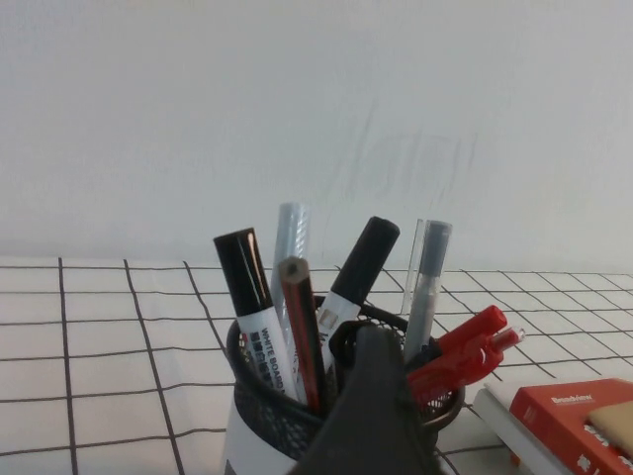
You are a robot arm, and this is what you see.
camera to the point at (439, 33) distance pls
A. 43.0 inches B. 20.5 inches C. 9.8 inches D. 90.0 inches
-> B. 20.5 inches
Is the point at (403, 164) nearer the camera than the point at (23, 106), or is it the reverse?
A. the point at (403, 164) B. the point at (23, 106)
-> B. the point at (23, 106)
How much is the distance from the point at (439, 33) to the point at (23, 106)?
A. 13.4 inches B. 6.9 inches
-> A. 13.4 inches
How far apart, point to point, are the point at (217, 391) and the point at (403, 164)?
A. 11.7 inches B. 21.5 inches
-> A. 11.7 inches
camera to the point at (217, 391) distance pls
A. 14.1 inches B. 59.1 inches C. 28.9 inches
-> A. 14.1 inches
